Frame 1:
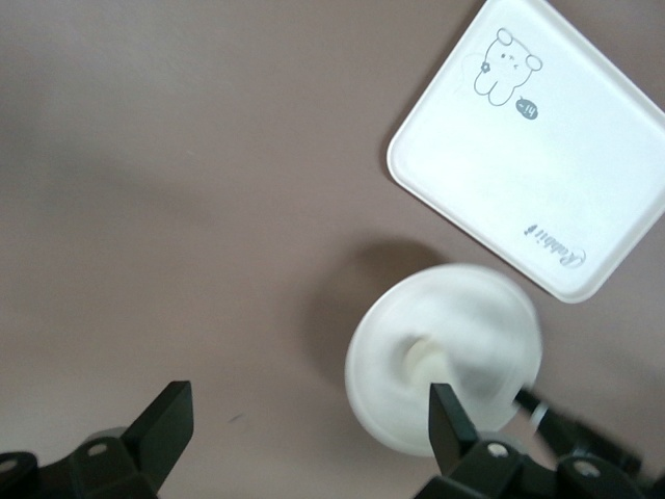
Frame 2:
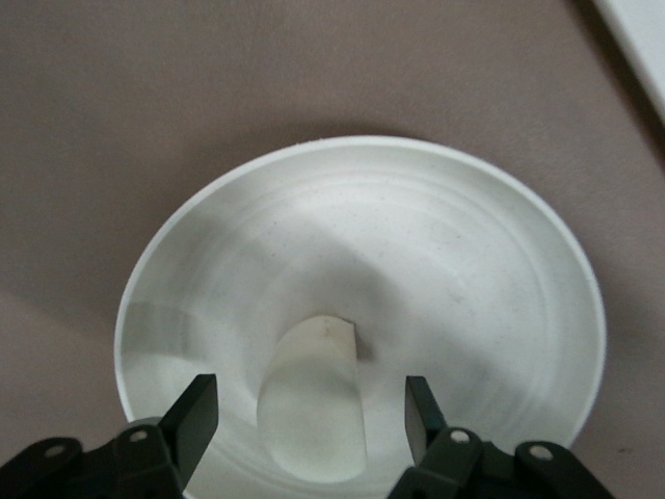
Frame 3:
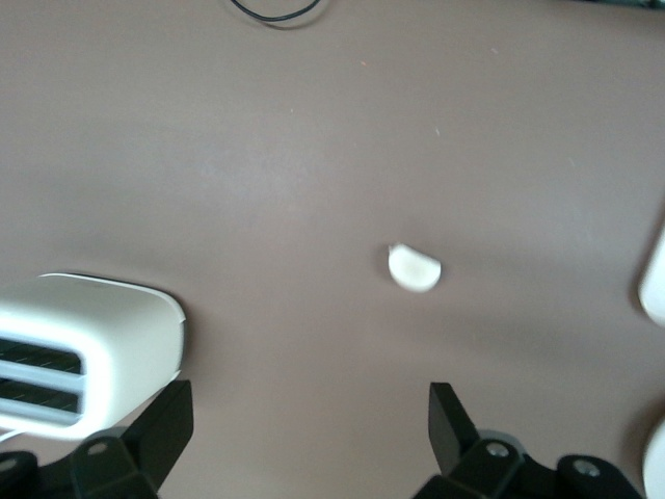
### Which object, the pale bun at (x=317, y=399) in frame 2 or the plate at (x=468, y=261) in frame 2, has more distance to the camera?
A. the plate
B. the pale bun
A.

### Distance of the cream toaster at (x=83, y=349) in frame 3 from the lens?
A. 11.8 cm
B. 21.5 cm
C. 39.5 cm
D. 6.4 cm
C.

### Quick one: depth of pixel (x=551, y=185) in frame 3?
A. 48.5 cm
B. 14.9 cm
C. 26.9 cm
A.

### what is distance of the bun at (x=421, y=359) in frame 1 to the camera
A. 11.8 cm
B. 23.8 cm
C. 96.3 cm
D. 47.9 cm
D.

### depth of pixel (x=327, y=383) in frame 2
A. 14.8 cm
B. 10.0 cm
A.

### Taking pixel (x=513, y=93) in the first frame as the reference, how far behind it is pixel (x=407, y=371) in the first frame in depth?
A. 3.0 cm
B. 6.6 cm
B.

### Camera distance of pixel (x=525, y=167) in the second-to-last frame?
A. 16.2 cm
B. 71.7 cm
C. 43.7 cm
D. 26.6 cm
A.

